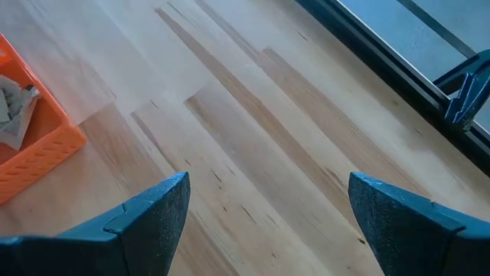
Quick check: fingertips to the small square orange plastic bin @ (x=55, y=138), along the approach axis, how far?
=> ~7.3 cm
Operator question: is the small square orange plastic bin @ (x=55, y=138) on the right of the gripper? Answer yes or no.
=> No
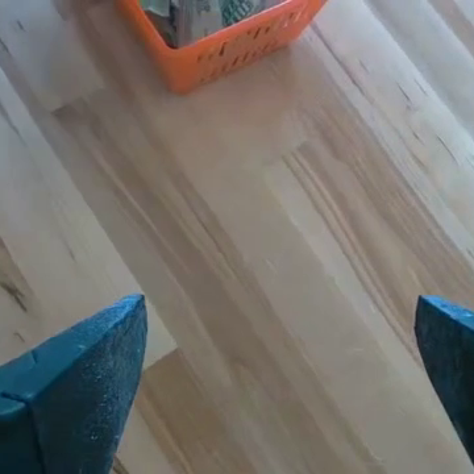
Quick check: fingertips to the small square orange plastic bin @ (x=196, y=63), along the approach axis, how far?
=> ~13.7 cm
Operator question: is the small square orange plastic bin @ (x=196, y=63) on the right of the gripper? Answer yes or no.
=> No
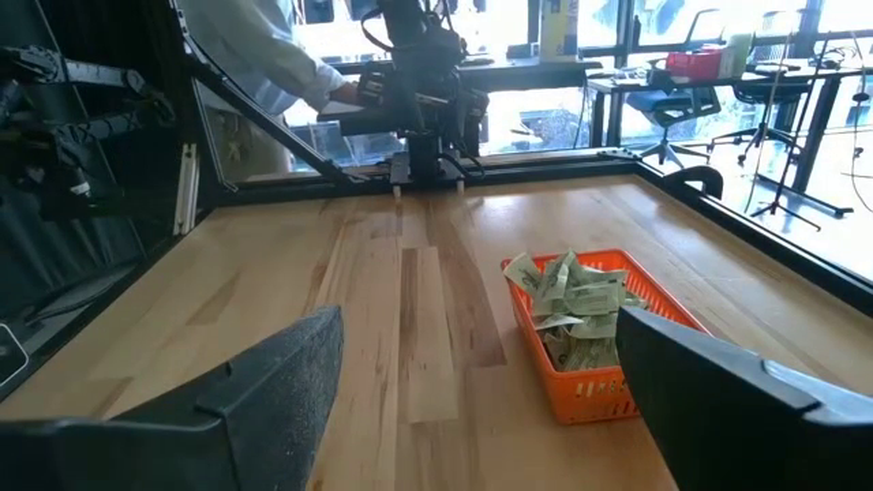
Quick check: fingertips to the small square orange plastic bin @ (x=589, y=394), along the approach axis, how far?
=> ~13.2 cm
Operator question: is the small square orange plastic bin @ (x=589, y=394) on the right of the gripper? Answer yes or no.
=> Yes
